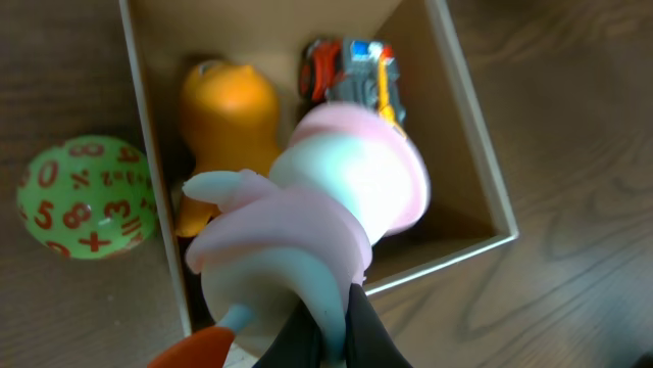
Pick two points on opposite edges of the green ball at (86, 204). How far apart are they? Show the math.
True span ≈ 6.2 cm
Edges: (74, 139), (96, 257)
Span in the image = √((96 − 74)² + (257 − 139)²) = 120 px
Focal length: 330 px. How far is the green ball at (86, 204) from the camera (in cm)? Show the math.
Distance = focal length × true span / span in the image = 330 × 6.2 / 120 = 17.1 cm
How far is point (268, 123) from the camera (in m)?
0.207
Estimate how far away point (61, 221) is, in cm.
15.7
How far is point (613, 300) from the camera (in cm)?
37.1
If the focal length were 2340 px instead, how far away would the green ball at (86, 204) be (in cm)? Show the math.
Distance = focal length × true span / span in the image = 2340 × 6.2 / 120 = 120.9 cm
